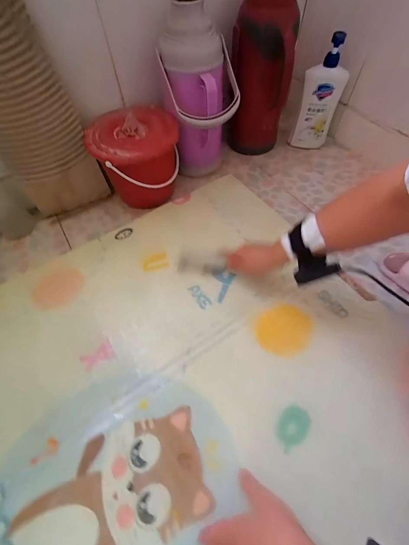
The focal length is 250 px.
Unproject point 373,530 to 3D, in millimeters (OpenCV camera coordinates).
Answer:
(234, 358, 348)

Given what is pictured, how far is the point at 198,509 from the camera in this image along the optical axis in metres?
0.37

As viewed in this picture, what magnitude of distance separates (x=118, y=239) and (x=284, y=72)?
1.924ft

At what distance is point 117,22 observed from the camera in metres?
0.53

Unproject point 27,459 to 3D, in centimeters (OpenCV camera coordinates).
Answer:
(-29.1, 30.7, 41.2)

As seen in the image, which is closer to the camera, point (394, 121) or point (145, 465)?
point (145, 465)

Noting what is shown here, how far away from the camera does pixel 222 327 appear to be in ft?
1.69

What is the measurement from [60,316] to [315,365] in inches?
20.75

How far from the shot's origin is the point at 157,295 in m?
0.55

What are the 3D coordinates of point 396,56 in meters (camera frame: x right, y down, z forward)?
(0.344, -0.388, 0.450)

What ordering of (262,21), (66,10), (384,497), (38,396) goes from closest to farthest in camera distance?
(384,497)
(38,396)
(66,10)
(262,21)

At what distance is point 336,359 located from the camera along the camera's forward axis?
47.7 centimetres

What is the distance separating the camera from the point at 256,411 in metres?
0.44

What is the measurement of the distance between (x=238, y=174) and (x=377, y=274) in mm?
493

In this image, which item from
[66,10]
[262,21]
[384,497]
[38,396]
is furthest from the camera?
[262,21]

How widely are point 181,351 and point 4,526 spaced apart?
1.153 feet

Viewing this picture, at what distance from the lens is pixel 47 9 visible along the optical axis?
0.54 m

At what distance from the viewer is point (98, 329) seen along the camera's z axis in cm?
51.1

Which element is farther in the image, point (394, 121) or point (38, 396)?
point (394, 121)

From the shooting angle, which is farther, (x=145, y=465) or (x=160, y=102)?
(x=160, y=102)

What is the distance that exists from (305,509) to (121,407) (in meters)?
0.32

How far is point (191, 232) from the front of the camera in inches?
24.64

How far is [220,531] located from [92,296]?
449 mm
